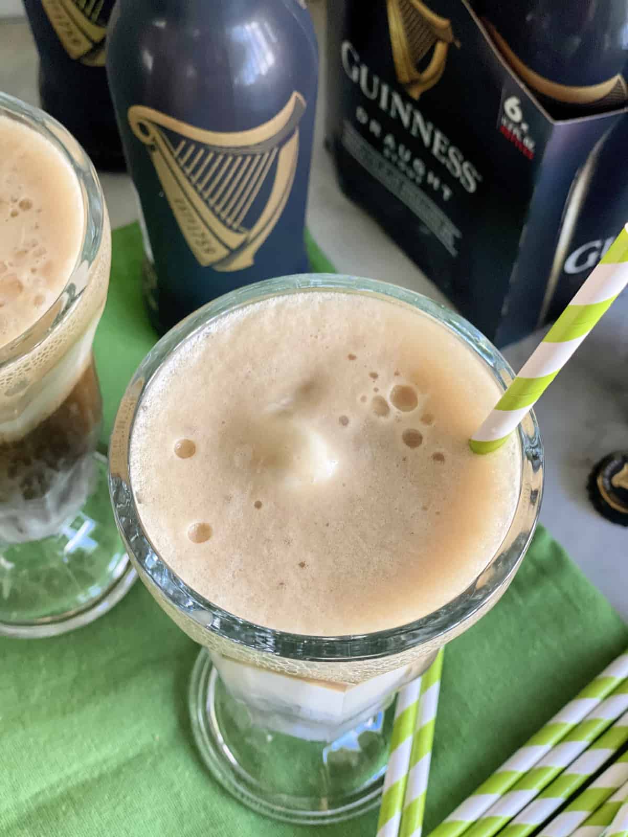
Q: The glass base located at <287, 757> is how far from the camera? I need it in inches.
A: Somewhere near 16in.
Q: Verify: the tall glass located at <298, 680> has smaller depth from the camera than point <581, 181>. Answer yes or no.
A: Yes.
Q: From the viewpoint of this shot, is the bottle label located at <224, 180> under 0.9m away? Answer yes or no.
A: Yes.
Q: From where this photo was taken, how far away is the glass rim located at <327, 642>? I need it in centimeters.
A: The camera is 29cm from the glass rim located at <327, 642>.
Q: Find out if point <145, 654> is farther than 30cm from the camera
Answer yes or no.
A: Yes.
